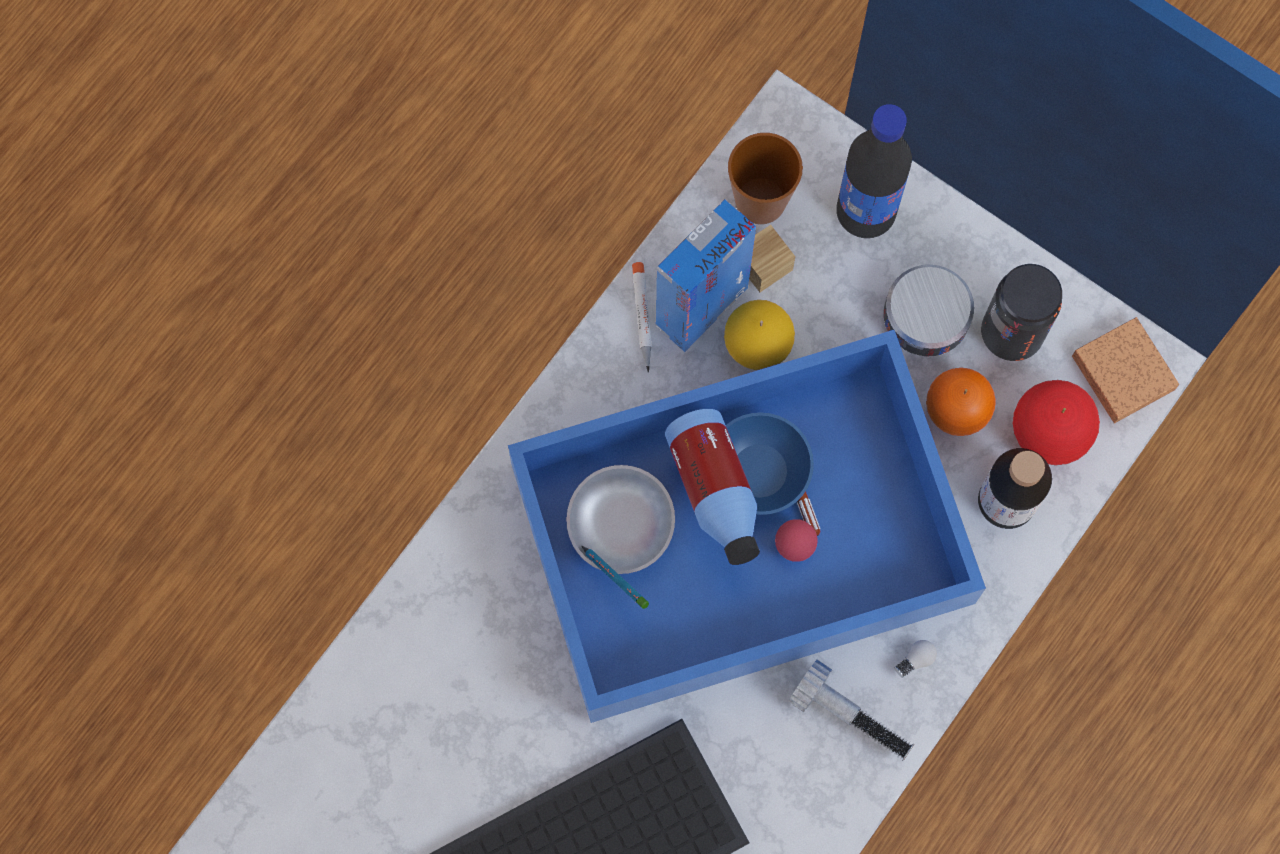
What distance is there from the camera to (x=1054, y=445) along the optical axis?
2.283m

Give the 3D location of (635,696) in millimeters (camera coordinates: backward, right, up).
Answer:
(-2209, -4, -244)

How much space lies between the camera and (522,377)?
10.874ft

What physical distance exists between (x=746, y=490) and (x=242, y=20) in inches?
59.94

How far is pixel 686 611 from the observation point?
2302mm

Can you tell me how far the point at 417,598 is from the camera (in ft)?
7.574

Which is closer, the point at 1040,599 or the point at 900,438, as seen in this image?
the point at 900,438

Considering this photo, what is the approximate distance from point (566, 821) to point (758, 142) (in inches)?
26.38

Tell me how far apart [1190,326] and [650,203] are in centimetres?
82.6

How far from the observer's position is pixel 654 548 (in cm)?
228.7

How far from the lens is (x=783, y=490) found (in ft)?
7.619

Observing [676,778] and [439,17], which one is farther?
[439,17]

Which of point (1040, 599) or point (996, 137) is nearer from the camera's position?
point (996, 137)

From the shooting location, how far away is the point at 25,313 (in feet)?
10.951

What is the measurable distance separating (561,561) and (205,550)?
3.490 feet

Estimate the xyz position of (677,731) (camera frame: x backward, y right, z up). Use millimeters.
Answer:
(-2262, 35, -282)

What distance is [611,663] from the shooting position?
2.289m
